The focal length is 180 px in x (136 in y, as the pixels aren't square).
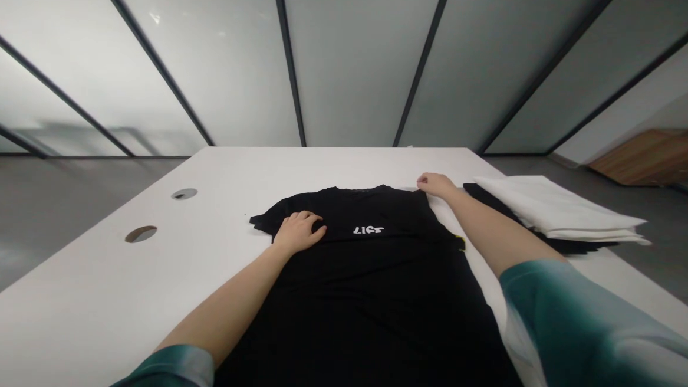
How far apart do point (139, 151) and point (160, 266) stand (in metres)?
2.898

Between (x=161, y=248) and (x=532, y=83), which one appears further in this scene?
(x=532, y=83)

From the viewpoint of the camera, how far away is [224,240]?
0.428 m

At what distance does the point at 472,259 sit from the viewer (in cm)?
39.1

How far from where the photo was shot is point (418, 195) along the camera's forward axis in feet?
1.793

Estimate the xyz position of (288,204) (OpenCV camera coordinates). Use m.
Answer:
(-0.159, 0.040, 0.516)

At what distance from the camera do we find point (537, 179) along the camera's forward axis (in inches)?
20.63

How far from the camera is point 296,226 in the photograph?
0.390 m

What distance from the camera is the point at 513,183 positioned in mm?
494

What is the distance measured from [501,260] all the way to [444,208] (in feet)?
0.776

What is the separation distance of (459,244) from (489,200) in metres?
0.219

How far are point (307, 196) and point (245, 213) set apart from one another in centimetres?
18.0

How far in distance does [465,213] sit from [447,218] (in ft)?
0.339

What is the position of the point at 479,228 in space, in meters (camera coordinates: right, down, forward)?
(0.241, 0.082, 0.337)

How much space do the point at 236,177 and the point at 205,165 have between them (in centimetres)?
19.5

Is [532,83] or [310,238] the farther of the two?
[532,83]

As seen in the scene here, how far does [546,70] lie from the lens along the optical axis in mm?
1514

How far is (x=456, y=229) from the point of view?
1.461ft

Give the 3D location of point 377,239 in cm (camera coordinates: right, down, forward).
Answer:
(7.5, 14.0, 42.4)

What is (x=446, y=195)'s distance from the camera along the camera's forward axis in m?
0.454
